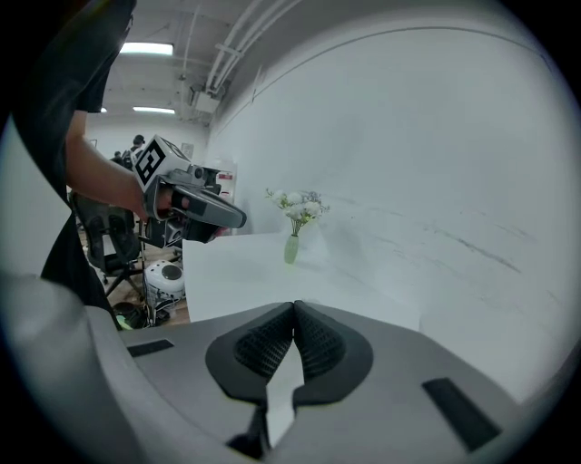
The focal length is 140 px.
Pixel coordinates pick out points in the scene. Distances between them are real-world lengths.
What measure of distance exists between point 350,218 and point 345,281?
294 mm

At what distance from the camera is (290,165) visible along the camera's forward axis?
925 mm

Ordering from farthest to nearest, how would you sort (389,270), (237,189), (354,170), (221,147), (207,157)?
1. (207,157)
2. (221,147)
3. (237,189)
4. (354,170)
5. (389,270)

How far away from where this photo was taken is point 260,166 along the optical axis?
1.246m

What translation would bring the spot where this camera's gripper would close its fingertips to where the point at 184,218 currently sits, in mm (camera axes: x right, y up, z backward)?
(-172, 76, -89)

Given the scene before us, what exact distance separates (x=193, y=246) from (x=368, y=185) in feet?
2.878

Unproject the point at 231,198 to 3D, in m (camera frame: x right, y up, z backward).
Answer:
(-0.887, 0.504, -1.878)

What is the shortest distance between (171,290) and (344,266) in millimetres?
1553

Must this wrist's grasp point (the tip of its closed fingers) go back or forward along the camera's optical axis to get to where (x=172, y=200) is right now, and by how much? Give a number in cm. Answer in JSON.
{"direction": "forward", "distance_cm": 5.3}

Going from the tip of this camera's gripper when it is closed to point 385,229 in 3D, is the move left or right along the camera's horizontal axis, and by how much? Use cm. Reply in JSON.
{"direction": "right", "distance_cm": 40.0}

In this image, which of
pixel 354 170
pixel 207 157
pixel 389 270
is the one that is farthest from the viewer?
pixel 207 157

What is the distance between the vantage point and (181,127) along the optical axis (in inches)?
146.62

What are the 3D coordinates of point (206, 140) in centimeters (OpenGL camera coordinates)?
(-361.0, 388.2, -463.2)

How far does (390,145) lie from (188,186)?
717mm

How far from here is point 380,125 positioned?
1.538ft

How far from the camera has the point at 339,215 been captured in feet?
2.201

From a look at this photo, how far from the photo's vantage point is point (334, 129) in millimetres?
646

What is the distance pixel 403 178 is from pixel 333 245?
0.450m

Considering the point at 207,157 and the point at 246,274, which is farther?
the point at 207,157

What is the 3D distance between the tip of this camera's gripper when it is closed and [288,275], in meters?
0.464

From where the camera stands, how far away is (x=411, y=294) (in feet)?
1.406

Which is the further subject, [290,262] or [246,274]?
[290,262]

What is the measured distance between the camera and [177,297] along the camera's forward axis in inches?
42.93

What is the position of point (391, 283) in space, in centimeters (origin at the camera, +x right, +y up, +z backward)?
(42.4, -21.6, -49.2)

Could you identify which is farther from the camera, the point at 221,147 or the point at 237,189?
the point at 221,147

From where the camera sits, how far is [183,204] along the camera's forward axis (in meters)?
0.159

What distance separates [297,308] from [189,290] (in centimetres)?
42.7
